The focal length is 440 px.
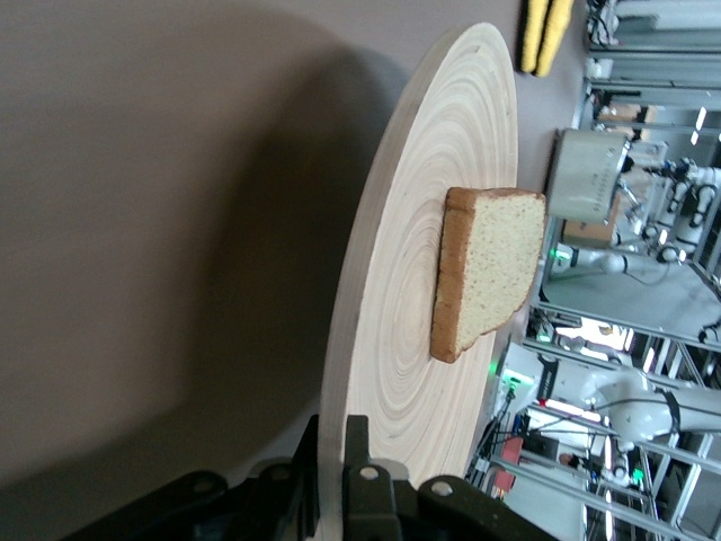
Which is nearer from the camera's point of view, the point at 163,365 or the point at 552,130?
the point at 163,365

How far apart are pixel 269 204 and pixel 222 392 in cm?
7.8

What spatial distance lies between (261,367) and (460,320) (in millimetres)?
136

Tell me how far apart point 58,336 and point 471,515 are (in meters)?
0.112

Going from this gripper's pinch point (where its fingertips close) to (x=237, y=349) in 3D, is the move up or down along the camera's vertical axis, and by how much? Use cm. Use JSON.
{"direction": "up", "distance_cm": 3.2}

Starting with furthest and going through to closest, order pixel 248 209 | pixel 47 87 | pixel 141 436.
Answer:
pixel 248 209 > pixel 141 436 > pixel 47 87

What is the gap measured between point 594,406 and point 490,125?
1.109 m

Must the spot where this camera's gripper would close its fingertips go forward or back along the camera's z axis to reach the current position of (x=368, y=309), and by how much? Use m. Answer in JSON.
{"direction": "forward", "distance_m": 0.026}

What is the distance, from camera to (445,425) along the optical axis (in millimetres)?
330

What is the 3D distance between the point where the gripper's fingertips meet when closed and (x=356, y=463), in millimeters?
41

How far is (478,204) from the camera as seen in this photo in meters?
0.255

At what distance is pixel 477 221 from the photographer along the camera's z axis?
260mm

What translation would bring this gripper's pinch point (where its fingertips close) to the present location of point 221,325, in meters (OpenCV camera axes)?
(-0.044, -0.043, 0.001)

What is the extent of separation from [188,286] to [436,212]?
0.494 feet

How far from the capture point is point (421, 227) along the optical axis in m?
0.238

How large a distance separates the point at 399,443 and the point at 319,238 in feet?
0.427

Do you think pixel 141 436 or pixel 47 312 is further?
pixel 141 436

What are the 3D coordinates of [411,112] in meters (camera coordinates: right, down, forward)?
(0.015, -0.053, 0.140)

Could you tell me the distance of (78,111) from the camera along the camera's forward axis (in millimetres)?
105

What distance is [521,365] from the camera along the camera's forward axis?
119.9 centimetres

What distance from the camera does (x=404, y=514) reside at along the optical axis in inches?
4.24

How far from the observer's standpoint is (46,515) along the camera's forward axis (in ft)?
0.395

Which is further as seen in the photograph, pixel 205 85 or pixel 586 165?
pixel 586 165

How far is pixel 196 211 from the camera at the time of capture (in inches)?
5.64

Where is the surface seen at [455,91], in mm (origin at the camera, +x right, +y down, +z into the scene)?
(43, -87, 206)

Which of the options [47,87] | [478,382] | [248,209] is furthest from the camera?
[478,382]

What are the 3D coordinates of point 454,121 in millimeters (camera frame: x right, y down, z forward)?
(46, -79, 223)
